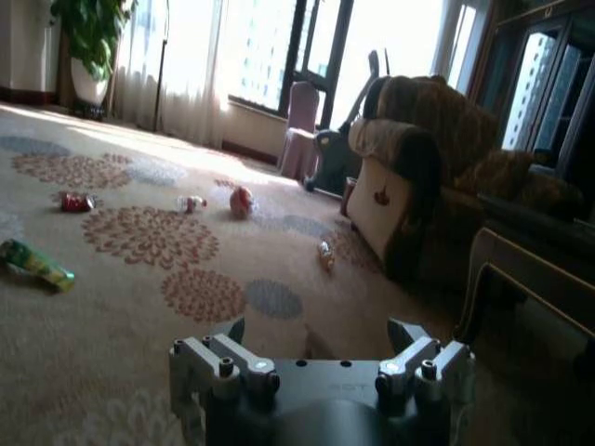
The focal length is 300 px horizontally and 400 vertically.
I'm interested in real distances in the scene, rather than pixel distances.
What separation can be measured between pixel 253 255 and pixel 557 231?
1.195 meters

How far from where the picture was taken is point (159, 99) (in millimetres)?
3652

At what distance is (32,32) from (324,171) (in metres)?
2.947

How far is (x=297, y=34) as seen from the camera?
3951 millimetres

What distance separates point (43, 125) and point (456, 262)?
3.078m

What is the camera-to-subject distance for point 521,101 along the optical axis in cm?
359.1

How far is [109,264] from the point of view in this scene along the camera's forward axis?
1.081 metres

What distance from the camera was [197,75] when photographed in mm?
3677

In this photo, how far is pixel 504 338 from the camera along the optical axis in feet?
5.008

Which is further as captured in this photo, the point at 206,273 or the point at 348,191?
the point at 348,191

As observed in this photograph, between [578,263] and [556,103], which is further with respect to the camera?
[556,103]

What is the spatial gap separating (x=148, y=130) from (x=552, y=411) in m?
3.966

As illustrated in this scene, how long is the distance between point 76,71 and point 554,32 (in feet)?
15.969

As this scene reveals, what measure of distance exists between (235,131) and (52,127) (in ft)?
6.382

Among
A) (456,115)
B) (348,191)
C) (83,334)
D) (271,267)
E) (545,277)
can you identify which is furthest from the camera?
(348,191)

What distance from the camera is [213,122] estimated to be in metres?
3.812

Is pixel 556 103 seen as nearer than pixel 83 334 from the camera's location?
No

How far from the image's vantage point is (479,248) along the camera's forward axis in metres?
1.288

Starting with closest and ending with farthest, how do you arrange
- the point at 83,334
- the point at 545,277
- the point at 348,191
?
1. the point at 83,334
2. the point at 545,277
3. the point at 348,191

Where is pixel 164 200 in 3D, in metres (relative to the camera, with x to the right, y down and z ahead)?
(-0.800, -0.116, 1.776)

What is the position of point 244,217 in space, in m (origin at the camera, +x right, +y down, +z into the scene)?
(-0.352, -0.041, 1.901)

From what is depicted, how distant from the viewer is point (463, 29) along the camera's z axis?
4.027 metres

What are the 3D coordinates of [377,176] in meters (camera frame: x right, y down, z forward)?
(0.528, -0.256, 2.045)
